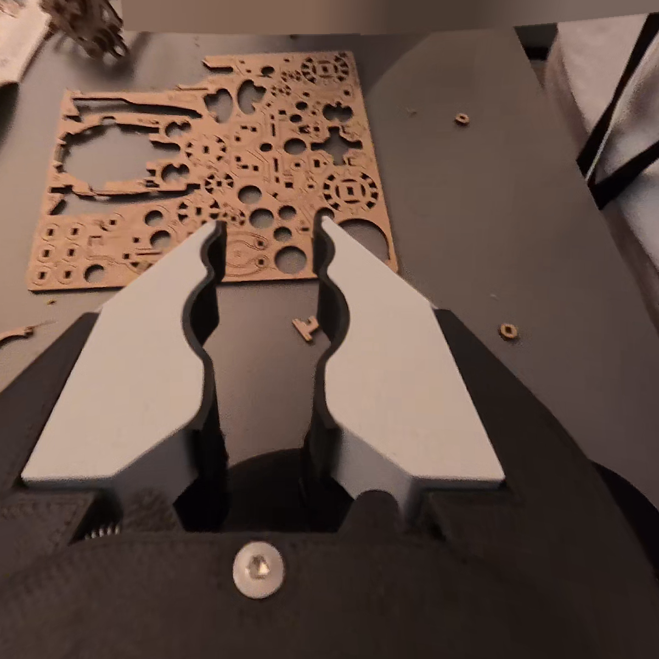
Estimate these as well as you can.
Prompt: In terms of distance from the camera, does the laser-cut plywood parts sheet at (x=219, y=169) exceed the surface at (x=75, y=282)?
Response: yes

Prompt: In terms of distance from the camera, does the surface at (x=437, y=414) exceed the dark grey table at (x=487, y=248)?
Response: no

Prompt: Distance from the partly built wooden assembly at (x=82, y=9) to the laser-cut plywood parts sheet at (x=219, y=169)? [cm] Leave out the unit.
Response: 13.2

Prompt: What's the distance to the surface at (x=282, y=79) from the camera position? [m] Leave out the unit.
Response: 0.259

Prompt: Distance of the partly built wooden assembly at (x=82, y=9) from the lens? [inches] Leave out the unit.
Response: 8.7

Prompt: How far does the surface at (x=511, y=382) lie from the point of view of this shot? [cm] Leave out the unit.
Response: 8.5

